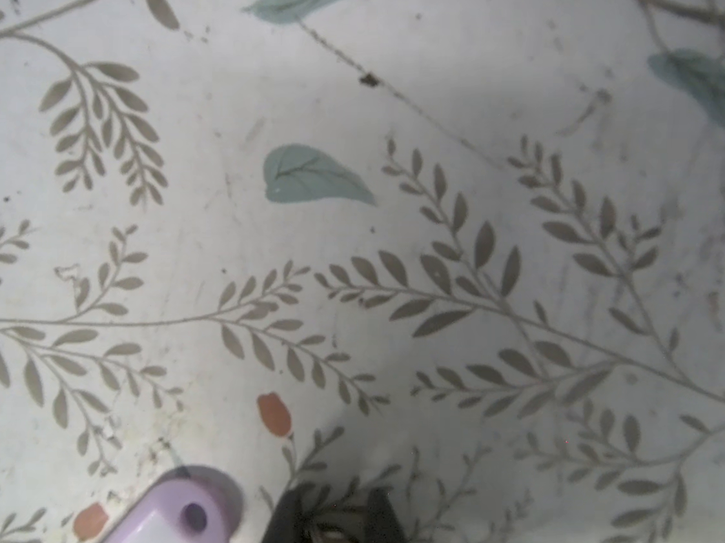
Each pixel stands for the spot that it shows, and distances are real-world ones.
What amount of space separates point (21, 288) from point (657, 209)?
134mm

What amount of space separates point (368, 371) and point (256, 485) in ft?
0.115

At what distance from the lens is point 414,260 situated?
0.091 meters

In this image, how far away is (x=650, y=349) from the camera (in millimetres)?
93

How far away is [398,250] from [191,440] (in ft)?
0.198

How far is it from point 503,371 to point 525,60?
5.8cm

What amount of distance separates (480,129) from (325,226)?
0.036m

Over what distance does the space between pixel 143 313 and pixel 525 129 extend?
0.285 feet

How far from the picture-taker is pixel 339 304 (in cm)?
9.1

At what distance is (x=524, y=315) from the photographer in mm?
92

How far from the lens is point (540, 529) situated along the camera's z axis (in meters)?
0.097

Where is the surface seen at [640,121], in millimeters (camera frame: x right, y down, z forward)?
(54, -27, 88)

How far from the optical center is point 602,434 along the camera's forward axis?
9.5cm

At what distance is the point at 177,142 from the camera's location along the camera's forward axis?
0.288 feet

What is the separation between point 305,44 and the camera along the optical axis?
0.086 m

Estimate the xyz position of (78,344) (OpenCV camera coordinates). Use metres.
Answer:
(-0.063, 0.015, 0.092)

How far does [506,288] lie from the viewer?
0.091m

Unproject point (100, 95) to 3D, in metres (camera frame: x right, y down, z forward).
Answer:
(-0.054, -0.034, 0.087)
